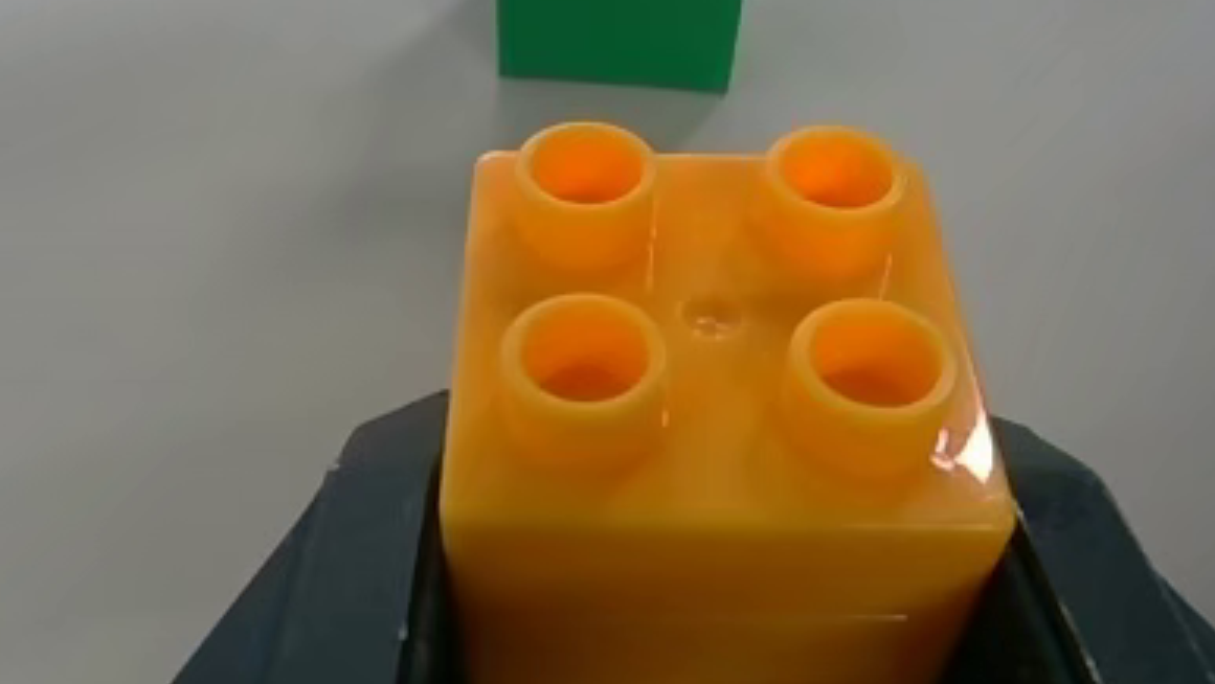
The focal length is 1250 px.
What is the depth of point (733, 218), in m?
0.086
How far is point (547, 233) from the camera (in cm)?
8.1
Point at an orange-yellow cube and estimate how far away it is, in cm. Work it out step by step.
Location: (726, 506)
Opposite edges: (444, 461), (993, 461)
Size in the image = 993 - 444 = 549 px
Real size ≈ 3.2 cm
Distance = focal length · real size / size in the image = 1250 · 3.2 / 549 = 7.3 cm
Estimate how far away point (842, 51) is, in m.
0.175
